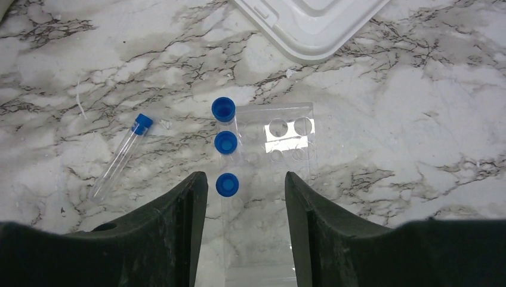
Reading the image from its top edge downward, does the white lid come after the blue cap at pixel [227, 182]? no
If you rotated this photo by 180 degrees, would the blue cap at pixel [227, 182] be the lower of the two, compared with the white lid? no
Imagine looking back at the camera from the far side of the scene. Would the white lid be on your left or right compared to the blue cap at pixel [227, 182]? left
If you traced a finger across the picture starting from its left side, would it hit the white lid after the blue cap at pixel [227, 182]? yes
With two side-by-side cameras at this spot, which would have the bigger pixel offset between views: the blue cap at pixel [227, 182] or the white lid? the blue cap
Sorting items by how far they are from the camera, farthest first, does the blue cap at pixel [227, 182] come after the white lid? yes
